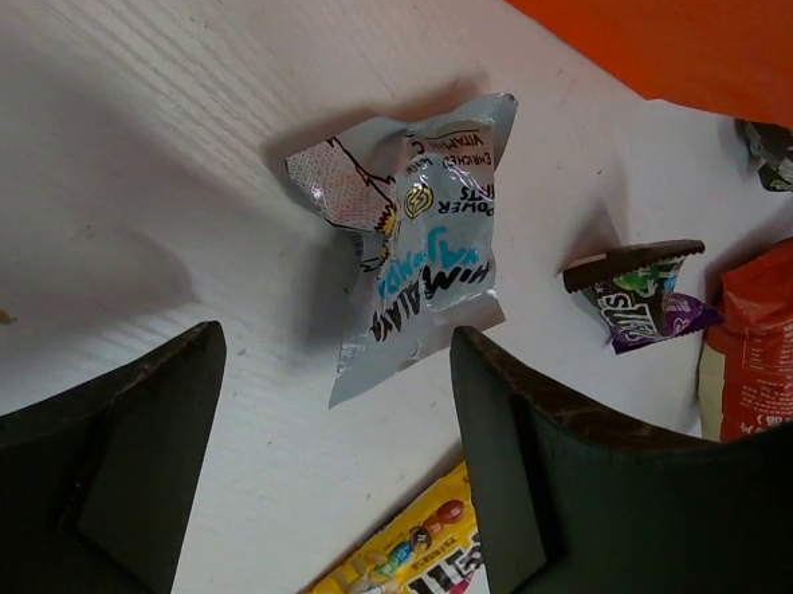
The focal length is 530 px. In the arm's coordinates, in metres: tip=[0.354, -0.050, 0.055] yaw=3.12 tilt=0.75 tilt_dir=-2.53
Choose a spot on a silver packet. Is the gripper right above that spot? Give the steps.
Silver packet: at (409, 185)
Where the gripper would land: (277, 291)
Gap right in the image: about 0.041 m
Gap up in the image: about 0.032 m
Image right, in the arm's axes = (cos(yaw), sin(yaw)) = (cos(3.12), sin(3.12)) = (-1.000, 0.022)
Image up, in the arm's axes = (-sin(yaw), cos(yaw)) = (-0.022, -1.000)
Move = gap right * image right + gap up * image up = 0.041 * (-1.000, 0.022) + 0.032 * (-0.022, -1.000) = (-0.042, -0.031) m
New position = tip + move = (0.354, -0.050) + (-0.042, -0.031) = (0.312, -0.081) m
Distance to move = sqrt((-0.042)^2 + (-0.031)^2) = 0.052 m
Lined up (within 0.02 m)? 0.052 >= 0.02, so no
